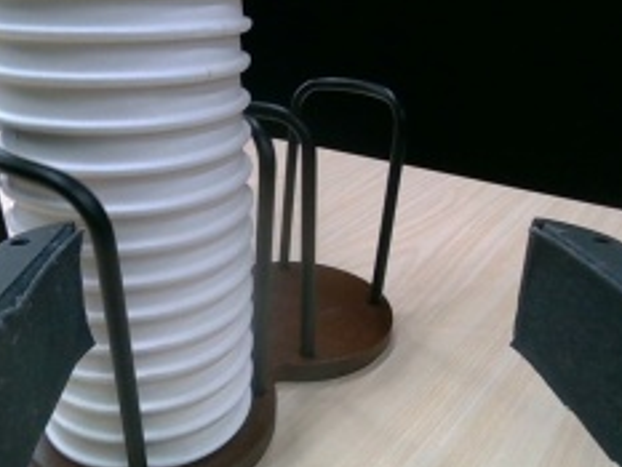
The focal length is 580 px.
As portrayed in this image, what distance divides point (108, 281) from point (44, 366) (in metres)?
0.081

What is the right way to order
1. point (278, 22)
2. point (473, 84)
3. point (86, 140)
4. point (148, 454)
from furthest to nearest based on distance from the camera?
point (278, 22) → point (473, 84) → point (148, 454) → point (86, 140)

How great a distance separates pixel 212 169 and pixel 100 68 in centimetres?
4.7

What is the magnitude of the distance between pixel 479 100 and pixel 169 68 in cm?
98.5

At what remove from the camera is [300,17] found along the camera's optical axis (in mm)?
1324

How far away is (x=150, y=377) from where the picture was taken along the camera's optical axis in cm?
19.3

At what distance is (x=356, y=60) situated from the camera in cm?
123.5

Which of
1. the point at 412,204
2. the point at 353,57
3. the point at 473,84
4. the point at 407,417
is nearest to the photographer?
the point at 407,417

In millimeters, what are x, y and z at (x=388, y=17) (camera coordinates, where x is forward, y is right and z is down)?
(1150, 150, -426)

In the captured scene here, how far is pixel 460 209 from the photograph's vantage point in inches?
19.85

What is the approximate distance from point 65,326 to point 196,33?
3.90 inches

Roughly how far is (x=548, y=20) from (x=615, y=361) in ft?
3.248

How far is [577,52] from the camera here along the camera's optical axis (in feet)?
3.042

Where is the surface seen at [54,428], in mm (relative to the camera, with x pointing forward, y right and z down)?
(211, -97, 74)

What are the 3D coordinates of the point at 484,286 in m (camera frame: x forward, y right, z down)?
(0.382, 0.108, 0.033)

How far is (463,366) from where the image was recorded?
302 millimetres

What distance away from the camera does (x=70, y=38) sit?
14.5 centimetres

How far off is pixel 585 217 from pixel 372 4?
0.811m

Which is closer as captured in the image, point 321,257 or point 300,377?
point 300,377

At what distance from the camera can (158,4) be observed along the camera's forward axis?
5.92 inches

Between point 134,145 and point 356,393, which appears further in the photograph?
point 356,393

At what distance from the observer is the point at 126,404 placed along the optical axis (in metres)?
0.184

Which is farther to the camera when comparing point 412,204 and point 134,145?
point 412,204
